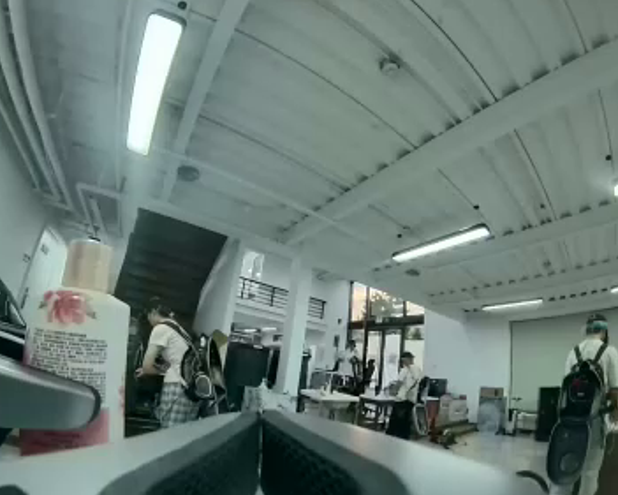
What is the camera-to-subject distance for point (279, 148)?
242.9 cm

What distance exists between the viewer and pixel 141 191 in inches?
112.38

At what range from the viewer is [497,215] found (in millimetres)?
2914

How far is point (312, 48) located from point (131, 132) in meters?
1.452

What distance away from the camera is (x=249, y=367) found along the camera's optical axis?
10.513ft

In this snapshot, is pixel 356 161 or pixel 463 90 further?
pixel 356 161

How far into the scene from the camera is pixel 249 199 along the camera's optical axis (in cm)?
321.4

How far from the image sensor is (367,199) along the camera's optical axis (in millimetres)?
2687

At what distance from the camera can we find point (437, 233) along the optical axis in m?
3.477

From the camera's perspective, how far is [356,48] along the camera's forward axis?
1.538 m

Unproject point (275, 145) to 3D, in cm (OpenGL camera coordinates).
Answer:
(-28.7, 94.5, -238.5)

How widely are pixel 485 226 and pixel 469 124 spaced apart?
1.160 m

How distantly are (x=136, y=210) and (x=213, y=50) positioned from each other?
254.3 cm

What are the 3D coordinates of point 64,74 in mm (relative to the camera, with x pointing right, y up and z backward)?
(-1959, 1557, -1487)

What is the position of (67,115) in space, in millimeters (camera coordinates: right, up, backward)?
(-2307, 1416, -1878)

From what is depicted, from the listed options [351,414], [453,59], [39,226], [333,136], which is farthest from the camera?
[351,414]

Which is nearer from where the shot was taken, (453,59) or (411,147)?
(453,59)

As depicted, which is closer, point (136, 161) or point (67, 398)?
point (67, 398)

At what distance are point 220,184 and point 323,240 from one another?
1.764 metres

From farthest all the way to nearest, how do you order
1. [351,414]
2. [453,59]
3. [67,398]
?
[351,414], [453,59], [67,398]

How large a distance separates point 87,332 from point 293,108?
2.214 meters

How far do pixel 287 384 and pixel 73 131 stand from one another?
4028 millimetres

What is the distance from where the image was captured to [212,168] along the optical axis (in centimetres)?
236.9
